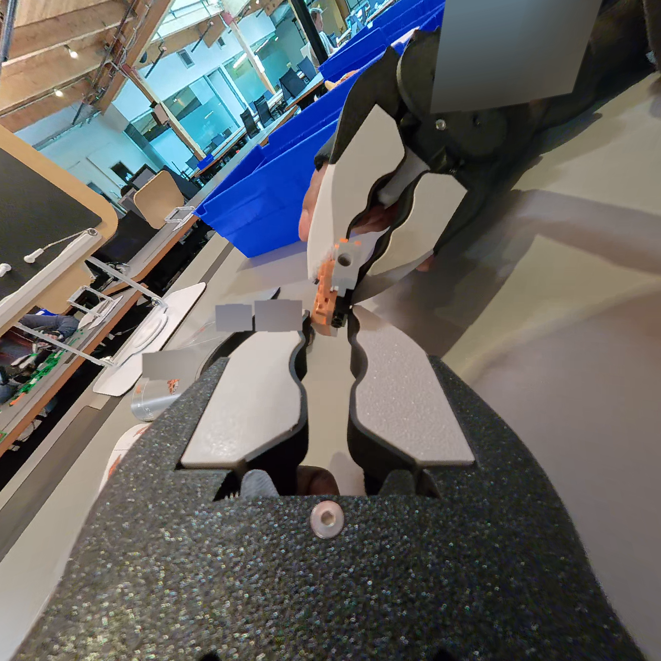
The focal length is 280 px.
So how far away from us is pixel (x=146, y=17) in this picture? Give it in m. 4.893 m.
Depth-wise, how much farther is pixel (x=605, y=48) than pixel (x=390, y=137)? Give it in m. 0.068 m.
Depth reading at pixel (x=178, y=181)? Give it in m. 3.014 m.
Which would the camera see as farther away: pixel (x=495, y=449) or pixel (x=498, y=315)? Pixel (x=498, y=315).
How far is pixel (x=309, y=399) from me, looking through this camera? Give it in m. 0.205 m.
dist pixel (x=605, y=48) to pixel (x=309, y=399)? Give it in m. 0.344 m.
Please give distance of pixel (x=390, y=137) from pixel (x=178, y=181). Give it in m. 3.661 m.
